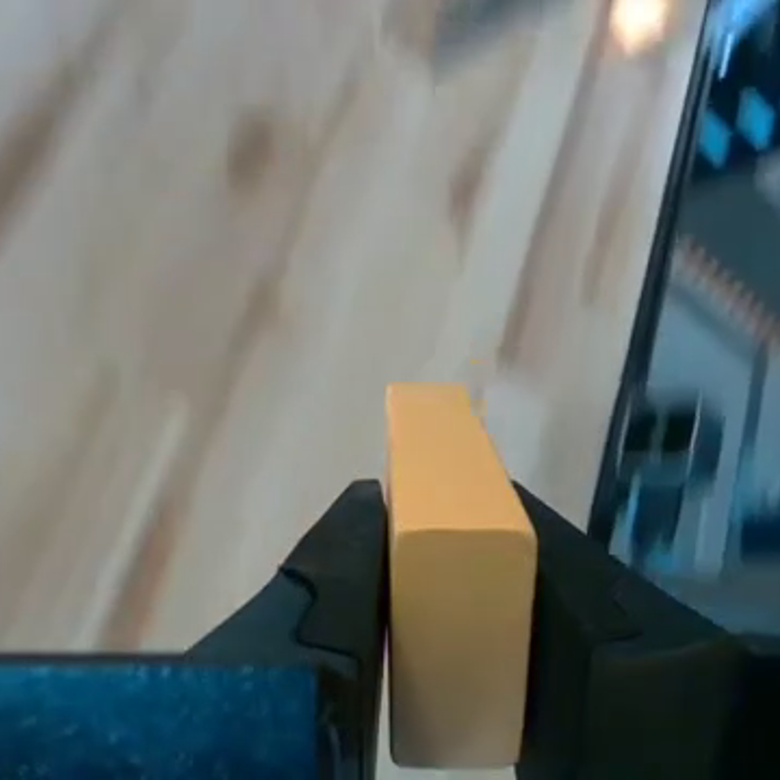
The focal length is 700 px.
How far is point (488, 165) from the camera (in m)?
0.38
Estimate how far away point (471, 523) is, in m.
0.08
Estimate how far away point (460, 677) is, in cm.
7.8
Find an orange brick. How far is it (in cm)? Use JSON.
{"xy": [456, 568], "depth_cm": 7.5}
